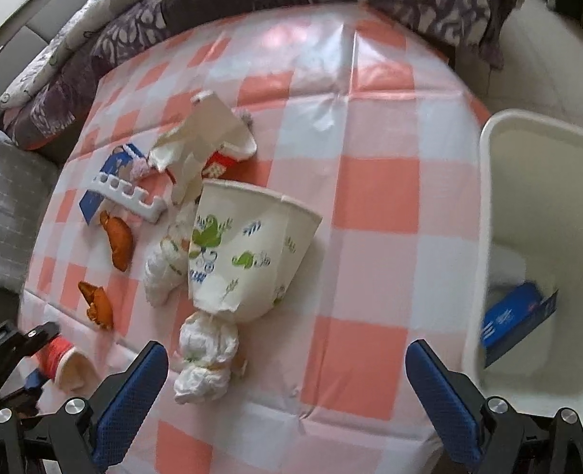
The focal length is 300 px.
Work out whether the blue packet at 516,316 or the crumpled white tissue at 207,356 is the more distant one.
the blue packet
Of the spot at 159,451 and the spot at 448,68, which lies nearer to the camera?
the spot at 159,451
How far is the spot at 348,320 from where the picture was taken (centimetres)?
~16.9 centimeters
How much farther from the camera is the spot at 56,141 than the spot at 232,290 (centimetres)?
~71.8 centimeters
